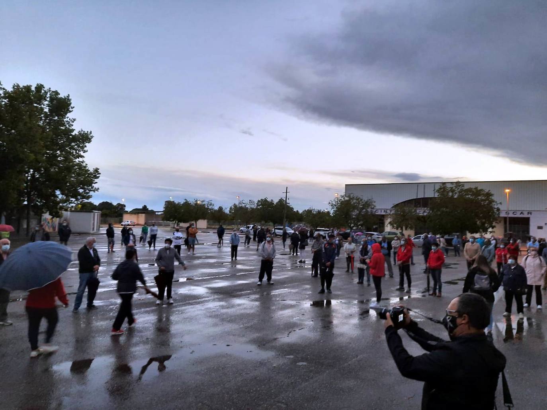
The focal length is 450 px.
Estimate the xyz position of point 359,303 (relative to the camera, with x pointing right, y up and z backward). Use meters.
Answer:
(2.29, -2.64, -11.95)

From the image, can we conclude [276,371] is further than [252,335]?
No

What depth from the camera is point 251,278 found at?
16.3 m

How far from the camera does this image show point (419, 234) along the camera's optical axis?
5538cm

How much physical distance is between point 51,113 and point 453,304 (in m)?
44.2

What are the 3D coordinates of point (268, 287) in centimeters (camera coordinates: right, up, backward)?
(-16, -263, -1427)

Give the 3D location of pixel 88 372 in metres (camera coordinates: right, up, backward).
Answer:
(-2.53, -2.30, -6.12)

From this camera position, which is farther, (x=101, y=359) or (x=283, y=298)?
(x=283, y=298)

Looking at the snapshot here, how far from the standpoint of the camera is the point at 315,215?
72.9 meters

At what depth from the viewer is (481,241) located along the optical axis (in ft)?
68.4

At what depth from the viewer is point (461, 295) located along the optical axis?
304 cm

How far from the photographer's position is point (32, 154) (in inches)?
1177

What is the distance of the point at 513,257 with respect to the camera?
33.2ft

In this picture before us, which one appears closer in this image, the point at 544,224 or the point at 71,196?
the point at 71,196

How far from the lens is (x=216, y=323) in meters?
9.17

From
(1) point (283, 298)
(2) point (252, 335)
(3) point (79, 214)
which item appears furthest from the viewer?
(3) point (79, 214)

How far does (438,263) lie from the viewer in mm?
12977

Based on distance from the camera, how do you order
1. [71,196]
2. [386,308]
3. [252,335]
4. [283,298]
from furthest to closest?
[71,196] > [283,298] > [252,335] > [386,308]

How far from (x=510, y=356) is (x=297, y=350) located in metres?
3.47

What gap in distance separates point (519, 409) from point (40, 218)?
4667 cm

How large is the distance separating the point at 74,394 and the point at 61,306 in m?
5.38

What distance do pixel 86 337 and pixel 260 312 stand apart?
3869mm

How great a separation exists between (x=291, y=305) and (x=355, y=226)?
50.7 metres
